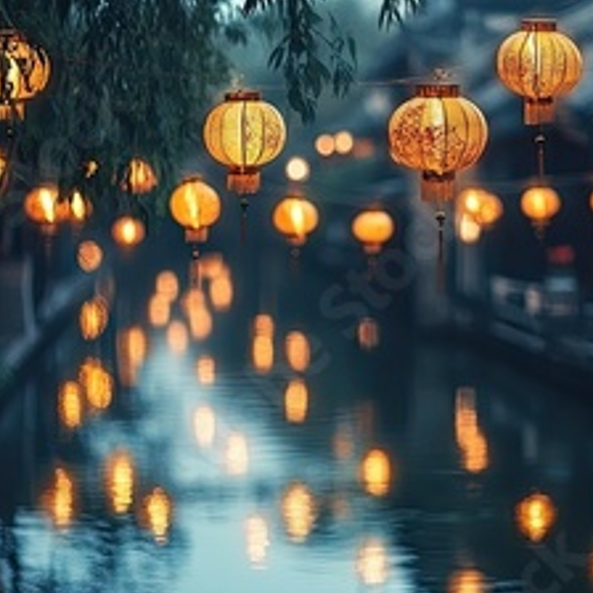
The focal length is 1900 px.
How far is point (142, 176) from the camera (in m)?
13.148
